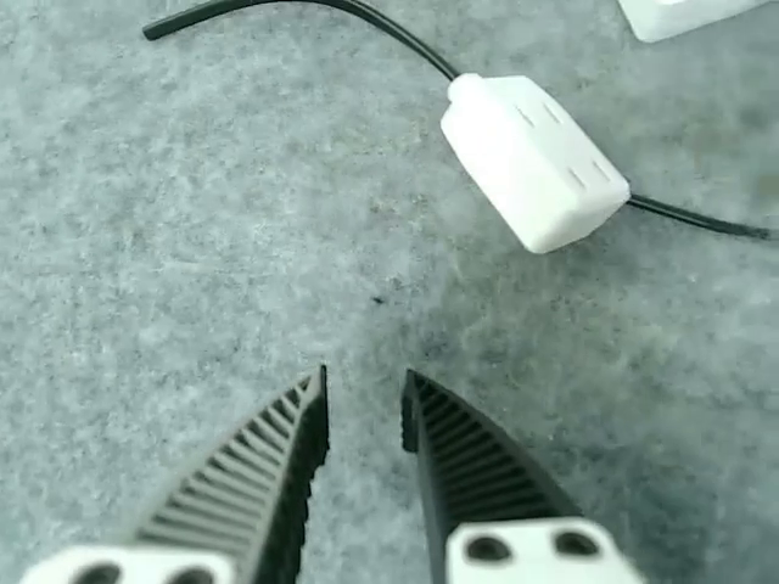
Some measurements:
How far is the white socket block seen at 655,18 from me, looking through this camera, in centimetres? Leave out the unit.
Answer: 16
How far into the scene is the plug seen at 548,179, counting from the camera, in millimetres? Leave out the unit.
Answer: 140
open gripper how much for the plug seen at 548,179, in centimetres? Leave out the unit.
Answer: 3
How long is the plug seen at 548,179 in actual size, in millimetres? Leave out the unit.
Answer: 58
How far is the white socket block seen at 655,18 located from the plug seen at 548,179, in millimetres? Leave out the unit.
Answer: 68
